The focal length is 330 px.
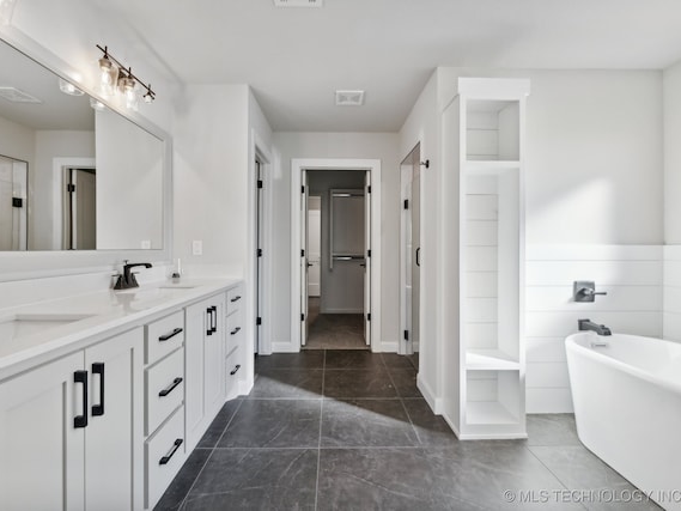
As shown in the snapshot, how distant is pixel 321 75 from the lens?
2559mm

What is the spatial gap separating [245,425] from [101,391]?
1297 mm

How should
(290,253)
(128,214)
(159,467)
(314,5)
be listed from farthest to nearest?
(290,253) > (128,214) > (314,5) > (159,467)

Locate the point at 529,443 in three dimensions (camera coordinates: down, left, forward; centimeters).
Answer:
(112, -113, 201)

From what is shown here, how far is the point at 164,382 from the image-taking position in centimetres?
149

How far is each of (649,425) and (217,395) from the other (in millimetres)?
2313

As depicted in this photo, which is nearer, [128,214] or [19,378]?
[19,378]

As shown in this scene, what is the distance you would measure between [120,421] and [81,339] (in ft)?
1.26

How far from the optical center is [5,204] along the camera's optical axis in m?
1.36

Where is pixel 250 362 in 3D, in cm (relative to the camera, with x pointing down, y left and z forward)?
(87, 74, 274)

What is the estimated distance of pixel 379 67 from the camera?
7.99ft

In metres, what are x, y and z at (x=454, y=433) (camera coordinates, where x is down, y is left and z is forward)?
(1.12, -0.71, 2.11)

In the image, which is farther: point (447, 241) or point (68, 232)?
point (447, 241)

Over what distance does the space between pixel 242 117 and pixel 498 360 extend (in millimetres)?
2557

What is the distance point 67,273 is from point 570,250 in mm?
3096

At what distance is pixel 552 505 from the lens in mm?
1535

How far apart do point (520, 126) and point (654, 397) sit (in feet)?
5.12

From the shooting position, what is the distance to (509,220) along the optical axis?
2.17 metres

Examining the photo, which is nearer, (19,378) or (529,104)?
(19,378)

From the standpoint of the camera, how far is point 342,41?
212cm

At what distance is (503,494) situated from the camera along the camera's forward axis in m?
1.59

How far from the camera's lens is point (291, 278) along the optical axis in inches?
146

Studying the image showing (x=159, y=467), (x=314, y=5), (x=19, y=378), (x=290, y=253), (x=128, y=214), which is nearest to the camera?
(x=19, y=378)
